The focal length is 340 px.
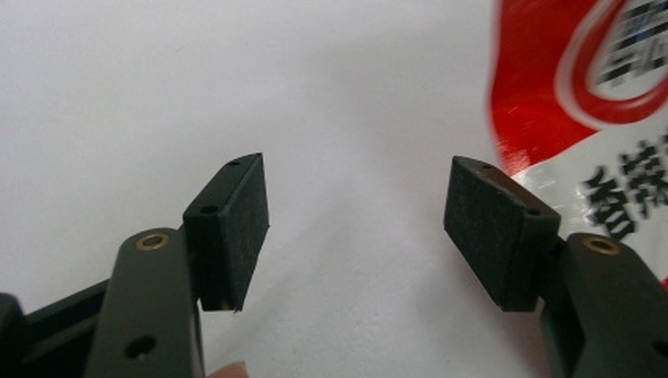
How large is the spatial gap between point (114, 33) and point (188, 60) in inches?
2.12

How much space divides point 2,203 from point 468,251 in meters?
0.191

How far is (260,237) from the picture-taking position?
4.03 inches

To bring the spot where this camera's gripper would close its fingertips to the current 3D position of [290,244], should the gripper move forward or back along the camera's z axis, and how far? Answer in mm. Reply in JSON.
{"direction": "forward", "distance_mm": 48}

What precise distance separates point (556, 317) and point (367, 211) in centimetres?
10.7

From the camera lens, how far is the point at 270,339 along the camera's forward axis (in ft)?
0.438

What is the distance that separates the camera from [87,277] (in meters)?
0.137

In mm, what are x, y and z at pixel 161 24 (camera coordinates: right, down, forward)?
(-117, -112, 230)

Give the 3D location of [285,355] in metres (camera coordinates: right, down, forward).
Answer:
(-0.019, 0.064, 0.131)

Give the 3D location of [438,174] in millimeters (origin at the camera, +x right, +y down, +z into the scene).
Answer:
(58, -9, 190)

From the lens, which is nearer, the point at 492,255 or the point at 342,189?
the point at 492,255

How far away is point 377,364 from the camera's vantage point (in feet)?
0.439

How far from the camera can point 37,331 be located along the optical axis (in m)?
0.063

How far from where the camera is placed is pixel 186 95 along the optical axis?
19.8 cm

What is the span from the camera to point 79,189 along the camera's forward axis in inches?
6.21

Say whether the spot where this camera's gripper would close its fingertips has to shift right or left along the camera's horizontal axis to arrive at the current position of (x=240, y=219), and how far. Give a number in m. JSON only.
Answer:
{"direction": "left", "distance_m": 0.028}

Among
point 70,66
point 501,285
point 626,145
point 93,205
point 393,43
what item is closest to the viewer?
point 501,285

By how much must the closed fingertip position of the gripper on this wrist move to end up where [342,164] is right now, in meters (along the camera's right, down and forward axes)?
(0.000, -0.009, 0.077)

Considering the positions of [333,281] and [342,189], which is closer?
[333,281]

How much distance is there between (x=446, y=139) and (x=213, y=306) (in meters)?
0.168

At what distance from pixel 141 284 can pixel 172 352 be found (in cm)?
1.8

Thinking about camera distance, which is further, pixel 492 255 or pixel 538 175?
pixel 538 175

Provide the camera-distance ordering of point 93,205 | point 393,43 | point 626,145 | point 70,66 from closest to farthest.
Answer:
point 626,145 → point 93,205 → point 70,66 → point 393,43

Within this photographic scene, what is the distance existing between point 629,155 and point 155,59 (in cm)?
24.9

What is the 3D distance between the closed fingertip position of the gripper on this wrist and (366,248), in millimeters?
63

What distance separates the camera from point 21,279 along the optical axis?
13.4 centimetres

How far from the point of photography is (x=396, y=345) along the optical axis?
0.138 metres
